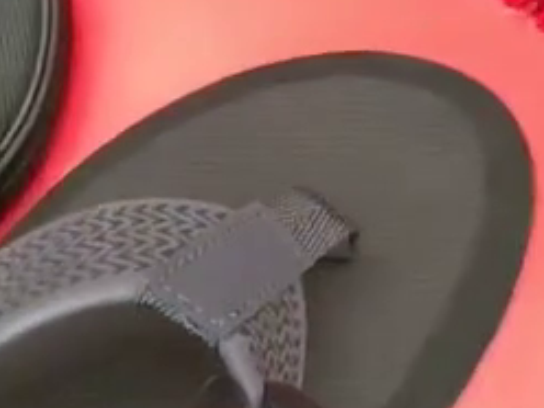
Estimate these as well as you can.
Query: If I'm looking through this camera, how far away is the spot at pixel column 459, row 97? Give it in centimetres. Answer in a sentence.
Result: Looking through the camera, the spot at pixel column 459, row 97 is about 19.7 cm away.
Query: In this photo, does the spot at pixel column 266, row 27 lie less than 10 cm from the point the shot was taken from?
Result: No
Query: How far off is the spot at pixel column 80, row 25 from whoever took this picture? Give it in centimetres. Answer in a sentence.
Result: The distance between the lens and the spot at pixel column 80, row 25 is 20.1 cm.
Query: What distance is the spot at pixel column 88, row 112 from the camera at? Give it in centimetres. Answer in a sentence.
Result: Relative to the camera, the spot at pixel column 88, row 112 sits at a depth of 19.7 cm.
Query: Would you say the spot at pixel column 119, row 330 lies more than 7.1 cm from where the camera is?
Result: Yes
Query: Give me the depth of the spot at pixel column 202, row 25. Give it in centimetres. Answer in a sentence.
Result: The z-distance from the camera to the spot at pixel column 202, row 25 is 20.5 cm.
